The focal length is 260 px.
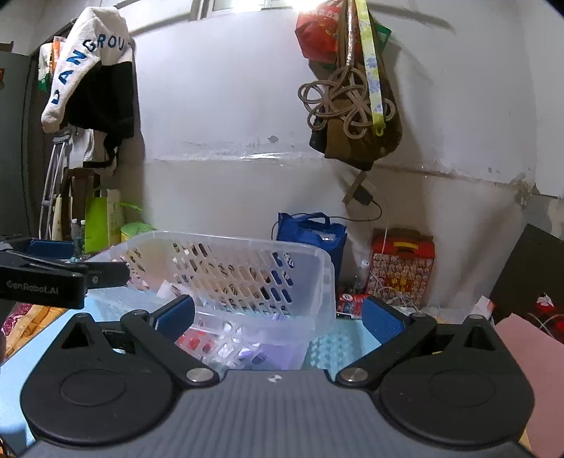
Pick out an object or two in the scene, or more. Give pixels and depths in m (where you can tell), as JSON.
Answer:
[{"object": "pink sheet", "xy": [529, 356]}, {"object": "red box", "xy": [402, 268], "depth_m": 0.943}, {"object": "light blue mat", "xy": [331, 349], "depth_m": 0.332}]

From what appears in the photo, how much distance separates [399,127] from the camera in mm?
669

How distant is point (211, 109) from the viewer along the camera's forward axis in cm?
97.1

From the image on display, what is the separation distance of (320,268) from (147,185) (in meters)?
1.079

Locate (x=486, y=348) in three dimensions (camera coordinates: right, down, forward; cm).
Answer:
(6.9, 3.7, 6.1)

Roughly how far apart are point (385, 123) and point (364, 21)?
1.076 ft

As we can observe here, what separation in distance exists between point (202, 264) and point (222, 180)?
0.720 meters

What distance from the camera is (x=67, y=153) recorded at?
1.166 m

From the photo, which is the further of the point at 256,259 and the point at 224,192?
the point at 224,192

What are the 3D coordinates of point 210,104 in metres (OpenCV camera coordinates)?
(-0.283, -0.550, 0.966)

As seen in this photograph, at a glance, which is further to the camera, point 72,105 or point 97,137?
point 97,137

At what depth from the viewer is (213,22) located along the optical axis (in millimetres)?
847

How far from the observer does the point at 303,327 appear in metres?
0.189

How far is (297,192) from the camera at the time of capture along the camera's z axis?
0.997 metres

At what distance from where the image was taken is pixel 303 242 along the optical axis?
35.57 inches

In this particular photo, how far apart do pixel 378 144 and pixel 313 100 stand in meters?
0.240

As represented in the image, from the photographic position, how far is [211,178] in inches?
41.19

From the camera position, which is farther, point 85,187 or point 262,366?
point 85,187
